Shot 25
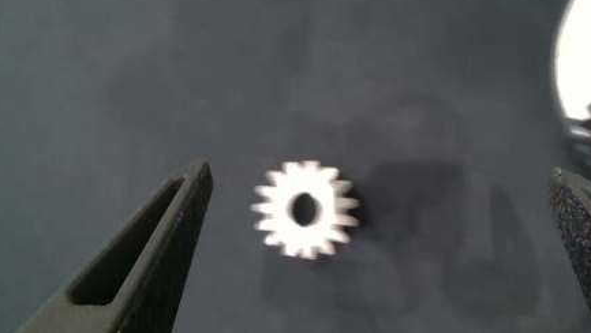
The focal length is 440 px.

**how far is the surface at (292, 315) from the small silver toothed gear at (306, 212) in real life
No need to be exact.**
6 cm

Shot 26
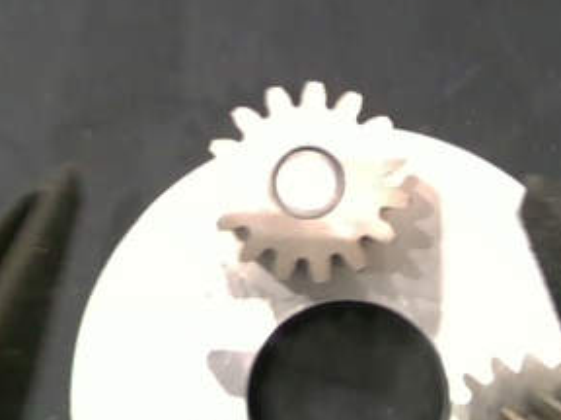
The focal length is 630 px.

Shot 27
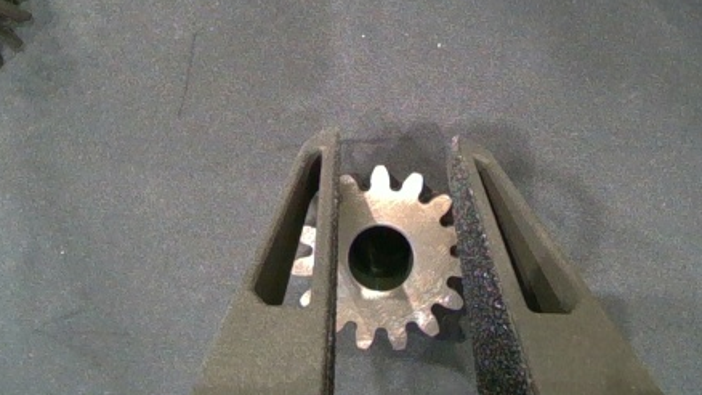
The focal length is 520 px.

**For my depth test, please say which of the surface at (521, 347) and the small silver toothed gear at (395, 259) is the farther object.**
the small silver toothed gear at (395, 259)

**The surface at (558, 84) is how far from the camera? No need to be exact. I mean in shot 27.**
14 cm

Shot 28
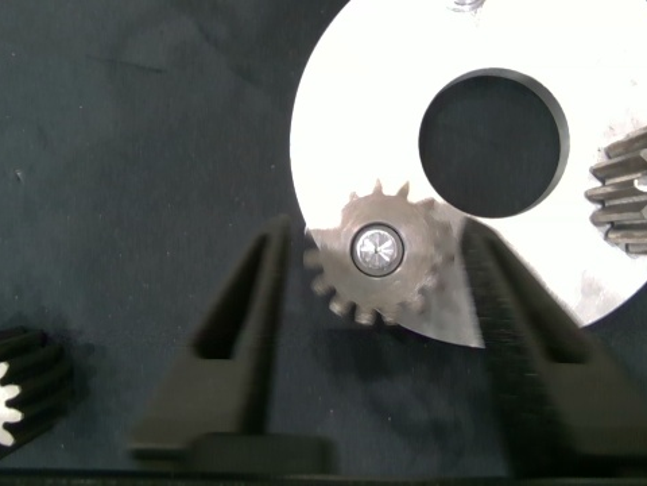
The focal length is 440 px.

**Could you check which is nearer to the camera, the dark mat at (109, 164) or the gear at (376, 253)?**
the gear

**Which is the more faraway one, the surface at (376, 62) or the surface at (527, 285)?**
the surface at (376, 62)

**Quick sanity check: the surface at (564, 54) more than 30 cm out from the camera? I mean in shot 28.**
no

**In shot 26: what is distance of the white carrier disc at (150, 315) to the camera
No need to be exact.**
15 cm

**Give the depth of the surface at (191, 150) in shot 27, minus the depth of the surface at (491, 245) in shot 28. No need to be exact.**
3 cm

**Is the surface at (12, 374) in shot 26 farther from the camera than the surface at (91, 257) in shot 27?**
no

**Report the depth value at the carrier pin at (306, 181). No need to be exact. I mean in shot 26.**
15 cm

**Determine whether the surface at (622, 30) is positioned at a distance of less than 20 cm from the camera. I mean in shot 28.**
yes

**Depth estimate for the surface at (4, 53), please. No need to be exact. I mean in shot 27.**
14 cm

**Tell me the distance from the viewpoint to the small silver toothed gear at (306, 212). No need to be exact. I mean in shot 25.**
19 cm

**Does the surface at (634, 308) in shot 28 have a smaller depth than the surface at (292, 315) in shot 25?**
yes

